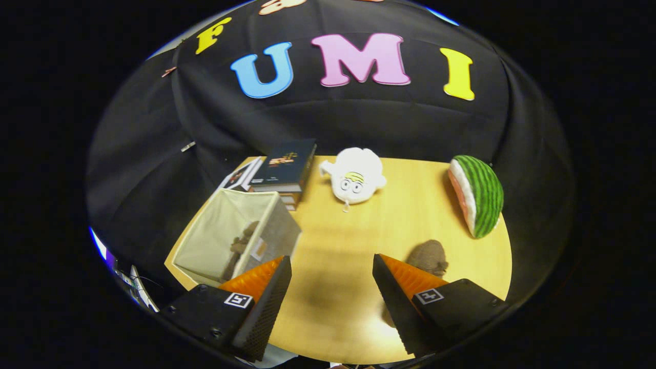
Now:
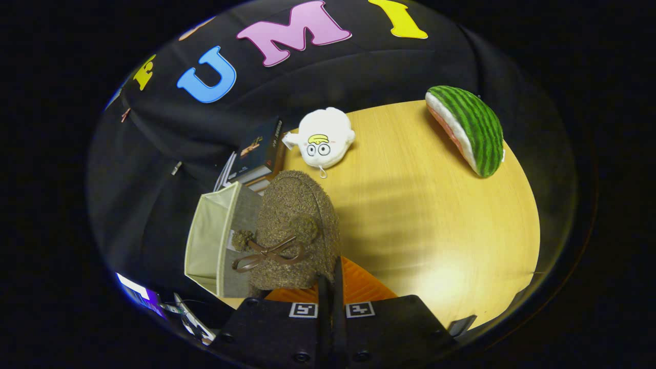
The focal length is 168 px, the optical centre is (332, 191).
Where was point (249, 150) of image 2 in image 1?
[280, 162]
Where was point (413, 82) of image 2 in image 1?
[439, 141]
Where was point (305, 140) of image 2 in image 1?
[341, 174]
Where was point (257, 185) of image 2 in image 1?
[282, 199]
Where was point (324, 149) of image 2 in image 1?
[357, 188]
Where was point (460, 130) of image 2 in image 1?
[471, 200]
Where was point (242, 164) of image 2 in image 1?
[270, 173]
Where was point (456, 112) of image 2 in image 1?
[474, 184]
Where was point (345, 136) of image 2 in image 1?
[378, 182]
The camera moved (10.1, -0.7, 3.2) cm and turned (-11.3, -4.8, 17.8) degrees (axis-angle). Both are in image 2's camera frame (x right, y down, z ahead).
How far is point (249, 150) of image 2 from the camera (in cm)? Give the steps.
Match in image 1: (280, 162)
Lens distortion: too large to triangulate
Estimated depth ~ 47.8 cm
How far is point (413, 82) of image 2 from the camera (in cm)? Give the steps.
Match in image 1: (439, 141)
Lens distortion: too large to triangulate
Estimated depth ~ 50.2 cm
